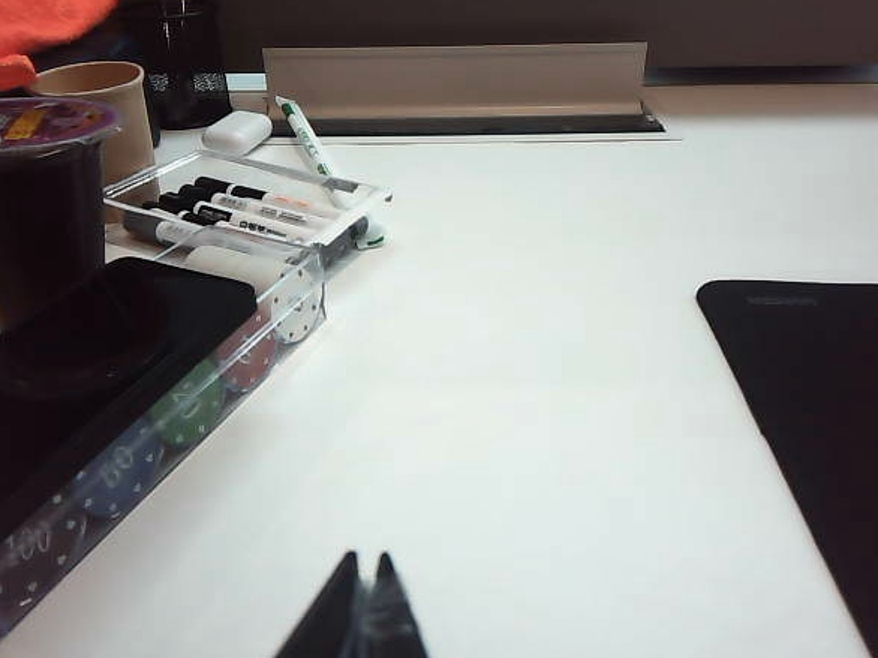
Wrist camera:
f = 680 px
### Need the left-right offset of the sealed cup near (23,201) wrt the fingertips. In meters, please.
Just about 0.161 m to the left.

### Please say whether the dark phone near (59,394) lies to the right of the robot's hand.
No.

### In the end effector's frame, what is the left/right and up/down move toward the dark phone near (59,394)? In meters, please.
Move 0.123 m to the left and 0.065 m down.

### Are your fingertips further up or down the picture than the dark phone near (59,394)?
In the picture, the fingertips appear further down.

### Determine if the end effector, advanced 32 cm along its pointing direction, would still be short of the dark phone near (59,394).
No.

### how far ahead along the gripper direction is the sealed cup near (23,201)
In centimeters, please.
Still 20.2 cm.

